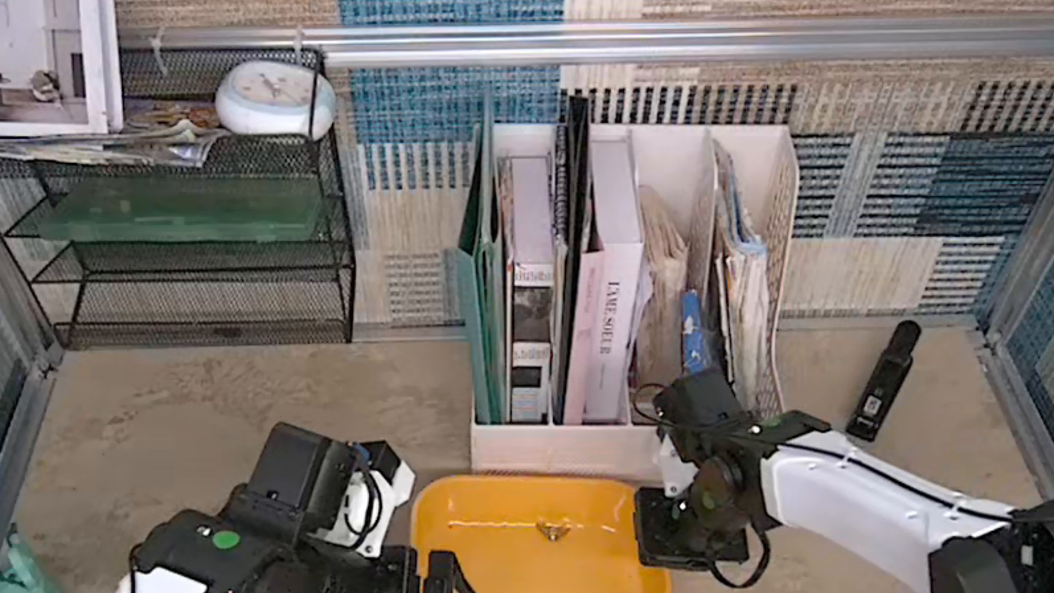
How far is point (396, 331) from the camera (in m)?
1.263
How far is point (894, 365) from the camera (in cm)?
113.9
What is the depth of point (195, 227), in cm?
95.7
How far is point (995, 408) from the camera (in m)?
1.160
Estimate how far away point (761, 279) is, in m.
0.967
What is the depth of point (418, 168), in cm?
109.8
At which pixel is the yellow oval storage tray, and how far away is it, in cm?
(552, 547), 103.5 cm
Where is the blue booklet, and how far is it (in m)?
(692, 307), 1.014 m
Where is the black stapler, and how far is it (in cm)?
(889, 377), 113.8 cm
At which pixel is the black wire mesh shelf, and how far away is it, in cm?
(249, 240), 94.7 cm
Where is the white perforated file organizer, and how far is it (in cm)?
(636, 262), 94.4 cm
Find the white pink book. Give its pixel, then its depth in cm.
(605, 286), 96.8 cm
